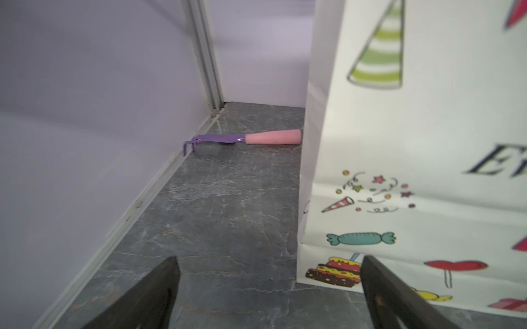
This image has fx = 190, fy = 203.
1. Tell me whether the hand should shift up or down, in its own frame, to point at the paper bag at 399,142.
up
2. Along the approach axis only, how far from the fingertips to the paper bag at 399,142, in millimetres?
14 millimetres
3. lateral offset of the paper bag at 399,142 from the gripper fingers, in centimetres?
5.8 centimetres to the right
